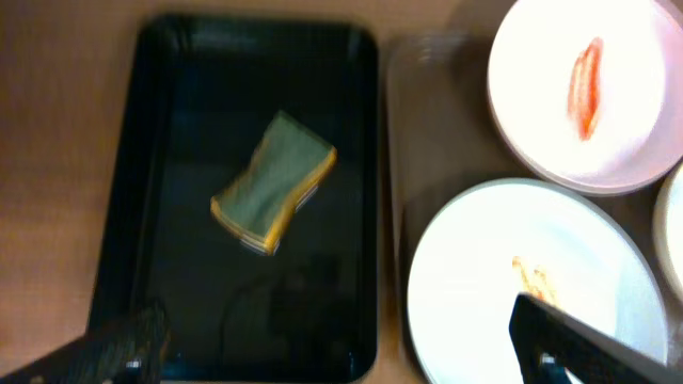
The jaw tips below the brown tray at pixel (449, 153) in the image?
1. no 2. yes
2. yes
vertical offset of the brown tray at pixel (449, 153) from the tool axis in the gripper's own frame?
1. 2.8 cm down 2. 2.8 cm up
1. 2.8 cm down
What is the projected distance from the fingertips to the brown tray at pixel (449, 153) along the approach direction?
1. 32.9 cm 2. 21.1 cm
2. 21.1 cm
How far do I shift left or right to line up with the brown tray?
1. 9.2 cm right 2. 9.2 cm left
1. 9.2 cm right
